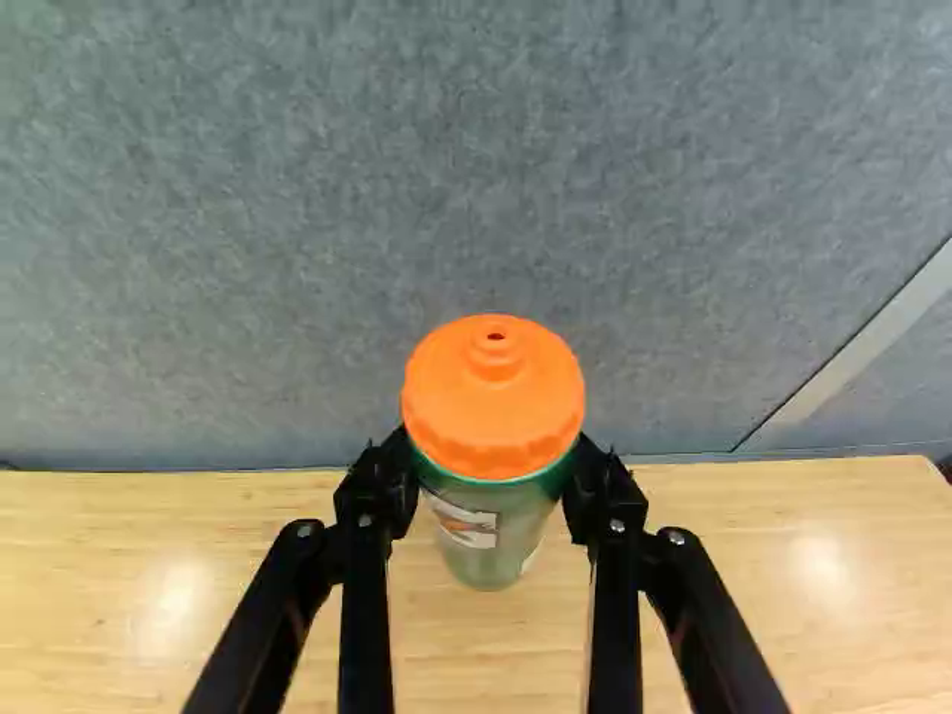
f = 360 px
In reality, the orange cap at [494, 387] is 6.4cm wide.
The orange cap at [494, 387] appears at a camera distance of 11.9cm.
